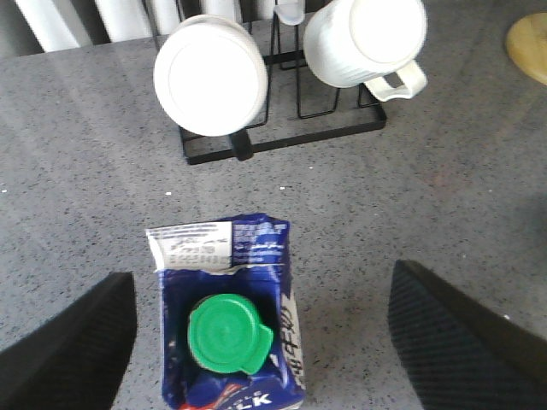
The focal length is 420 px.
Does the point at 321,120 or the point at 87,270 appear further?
the point at 321,120

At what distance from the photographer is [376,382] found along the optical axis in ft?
1.121

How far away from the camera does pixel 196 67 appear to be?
0.319m

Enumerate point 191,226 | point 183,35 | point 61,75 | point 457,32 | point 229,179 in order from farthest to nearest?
1. point 457,32
2. point 61,75
3. point 229,179
4. point 183,35
5. point 191,226

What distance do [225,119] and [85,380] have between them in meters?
0.271

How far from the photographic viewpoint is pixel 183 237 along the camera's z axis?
0.187 metres

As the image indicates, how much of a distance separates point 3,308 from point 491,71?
1.913 feet

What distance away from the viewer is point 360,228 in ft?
1.351

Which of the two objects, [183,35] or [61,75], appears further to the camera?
[61,75]

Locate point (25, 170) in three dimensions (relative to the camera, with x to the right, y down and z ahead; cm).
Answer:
(-26.2, -1.7, 44.6)

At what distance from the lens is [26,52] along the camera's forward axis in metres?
0.542

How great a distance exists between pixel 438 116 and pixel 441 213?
12.7cm

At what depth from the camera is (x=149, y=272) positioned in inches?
15.33

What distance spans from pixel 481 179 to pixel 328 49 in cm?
21.6

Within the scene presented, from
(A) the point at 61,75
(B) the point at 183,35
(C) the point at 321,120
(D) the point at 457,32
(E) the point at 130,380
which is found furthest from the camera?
(D) the point at 457,32

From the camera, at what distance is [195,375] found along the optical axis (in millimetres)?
178

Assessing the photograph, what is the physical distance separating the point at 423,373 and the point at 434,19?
57.9 centimetres

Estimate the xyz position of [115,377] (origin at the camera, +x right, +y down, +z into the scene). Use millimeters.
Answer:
(-35, 42, 92)

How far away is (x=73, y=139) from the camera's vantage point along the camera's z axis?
46.6cm

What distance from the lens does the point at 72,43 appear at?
529 mm

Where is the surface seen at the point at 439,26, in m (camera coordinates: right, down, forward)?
(0.221, -0.214, 0.564)

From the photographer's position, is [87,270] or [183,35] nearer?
[183,35]

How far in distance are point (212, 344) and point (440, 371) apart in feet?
0.355
